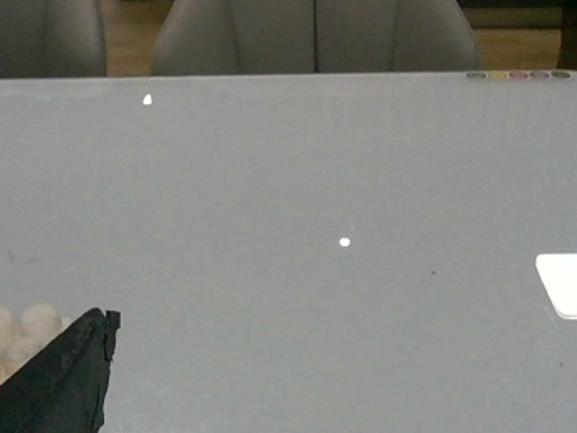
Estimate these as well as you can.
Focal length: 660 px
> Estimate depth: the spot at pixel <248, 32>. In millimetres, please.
Around 977 millimetres
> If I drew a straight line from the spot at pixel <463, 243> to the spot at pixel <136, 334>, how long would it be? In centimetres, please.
Around 27.9 centimetres
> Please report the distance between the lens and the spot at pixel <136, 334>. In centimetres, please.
Around 48.4 centimetres
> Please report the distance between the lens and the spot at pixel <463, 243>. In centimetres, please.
Around 56.5 centimetres
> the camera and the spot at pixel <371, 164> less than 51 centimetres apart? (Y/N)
N
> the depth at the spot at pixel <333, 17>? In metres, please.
Around 0.964 metres
